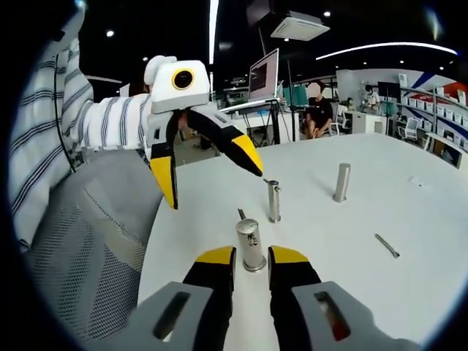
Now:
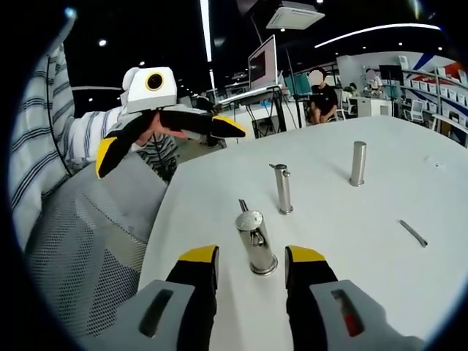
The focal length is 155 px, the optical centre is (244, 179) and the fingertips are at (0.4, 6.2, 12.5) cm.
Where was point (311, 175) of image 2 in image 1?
[299, 189]
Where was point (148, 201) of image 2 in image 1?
[145, 201]
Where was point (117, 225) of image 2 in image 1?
[115, 223]
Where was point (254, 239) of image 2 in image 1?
[251, 241]
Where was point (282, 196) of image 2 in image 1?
[272, 207]
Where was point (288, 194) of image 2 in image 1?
[278, 206]
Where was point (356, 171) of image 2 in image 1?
[340, 189]
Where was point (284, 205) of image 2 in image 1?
[273, 215]
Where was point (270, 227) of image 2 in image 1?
[260, 233]
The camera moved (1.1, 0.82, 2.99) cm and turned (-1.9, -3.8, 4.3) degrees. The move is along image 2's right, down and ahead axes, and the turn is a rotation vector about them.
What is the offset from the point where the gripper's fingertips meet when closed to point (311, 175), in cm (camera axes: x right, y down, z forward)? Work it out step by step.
Same point in image 1: (299, 189)
Lens distortion: small
Without the rotation = (299, 189) rotated by (1.9, 3.8, -4.3) degrees = (311, 179)
Parallax in y = 179 - 175 = 4 px, too small to triangulate
Depth by eye ≈ 24.7 cm
Right of the camera ≈ 11.4 cm
Down from the camera ≈ -0.7 cm
Offset = (right, down, depth) - fingertips = (11.4, -0.7, 24.7) - (0.4, 6.2, 12.5) = (11.0, -6.9, 12.2) cm
Between the fingers? no
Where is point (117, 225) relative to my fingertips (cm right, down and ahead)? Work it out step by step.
Same point in image 1: (115, 223)
Lens distortion: too large to triangulate
Depth by eye ≈ 19.7 cm
Right of the camera ≈ -22.5 cm
Down from the camera ≈ 8.2 cm
Offset = (right, down, depth) - fingertips = (-22.5, 8.2, 19.7) - (0.4, 6.2, 12.5) = (-22.9, 2.0, 7.2) cm
Between the fingers? no
